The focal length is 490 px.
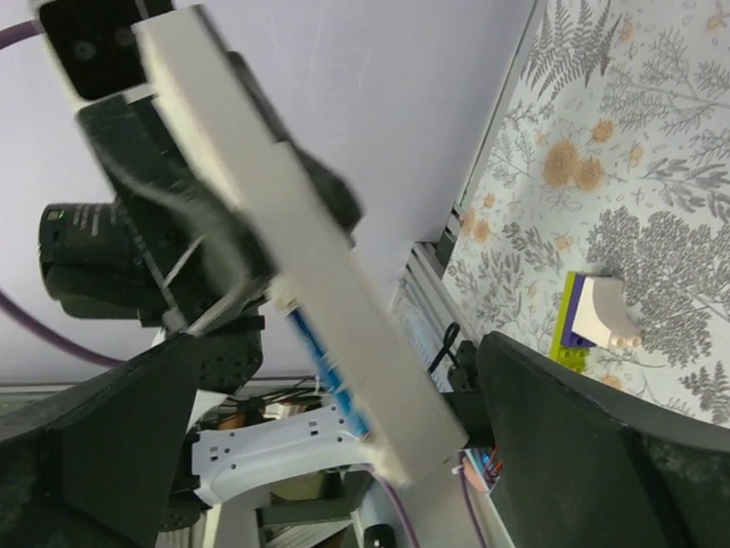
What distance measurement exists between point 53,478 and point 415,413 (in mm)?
87

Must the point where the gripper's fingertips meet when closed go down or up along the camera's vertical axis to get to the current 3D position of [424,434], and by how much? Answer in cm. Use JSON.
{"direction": "down", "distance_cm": 2.3}

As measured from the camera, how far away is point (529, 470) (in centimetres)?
11.2

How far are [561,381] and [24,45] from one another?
2.032 feet

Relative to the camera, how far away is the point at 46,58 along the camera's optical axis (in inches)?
20.09

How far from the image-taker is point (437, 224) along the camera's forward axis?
2.545 ft

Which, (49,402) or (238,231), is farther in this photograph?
(238,231)

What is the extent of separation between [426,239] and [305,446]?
1.352 ft

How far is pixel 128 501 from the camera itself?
0.322ft

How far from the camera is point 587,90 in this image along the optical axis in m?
0.463

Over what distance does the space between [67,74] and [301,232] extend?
0.148 meters

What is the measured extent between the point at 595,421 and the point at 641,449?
0.012m

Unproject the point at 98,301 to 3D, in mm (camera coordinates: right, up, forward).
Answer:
(-154, -16, 277)

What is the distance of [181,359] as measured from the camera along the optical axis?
0.131 metres

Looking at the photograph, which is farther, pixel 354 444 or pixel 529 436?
pixel 354 444

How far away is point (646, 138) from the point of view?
1.327 feet

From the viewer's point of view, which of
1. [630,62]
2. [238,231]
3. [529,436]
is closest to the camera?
[529,436]

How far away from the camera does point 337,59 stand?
1.948ft

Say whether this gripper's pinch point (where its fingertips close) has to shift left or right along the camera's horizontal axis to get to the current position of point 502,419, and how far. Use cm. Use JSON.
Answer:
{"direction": "right", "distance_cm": 4.4}

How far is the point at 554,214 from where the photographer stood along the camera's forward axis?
1.634 ft

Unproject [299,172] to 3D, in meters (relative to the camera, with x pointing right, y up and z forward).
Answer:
(-0.019, 0.029, 0.140)

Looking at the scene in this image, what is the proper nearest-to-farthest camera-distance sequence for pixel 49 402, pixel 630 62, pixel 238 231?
pixel 49 402 < pixel 238 231 < pixel 630 62

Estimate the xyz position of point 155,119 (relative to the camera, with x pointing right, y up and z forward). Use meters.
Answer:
(-0.084, 0.062, 0.193)

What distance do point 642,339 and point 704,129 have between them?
0.160m

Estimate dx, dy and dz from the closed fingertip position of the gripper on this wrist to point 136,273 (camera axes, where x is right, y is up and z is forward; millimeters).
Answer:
(-119, 20, 119)

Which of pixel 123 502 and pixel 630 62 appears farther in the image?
pixel 630 62

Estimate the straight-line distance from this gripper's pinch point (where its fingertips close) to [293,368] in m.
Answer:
0.761
